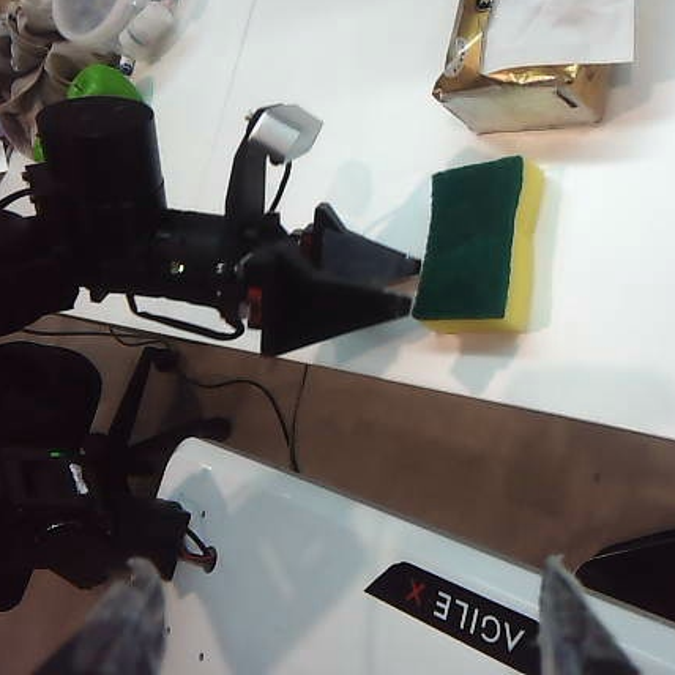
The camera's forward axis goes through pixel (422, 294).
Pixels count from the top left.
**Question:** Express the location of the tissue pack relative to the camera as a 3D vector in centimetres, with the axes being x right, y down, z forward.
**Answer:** (6.1, -11.6, 42.7)

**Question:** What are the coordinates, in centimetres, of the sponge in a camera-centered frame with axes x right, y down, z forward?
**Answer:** (3.1, -0.4, 42.6)

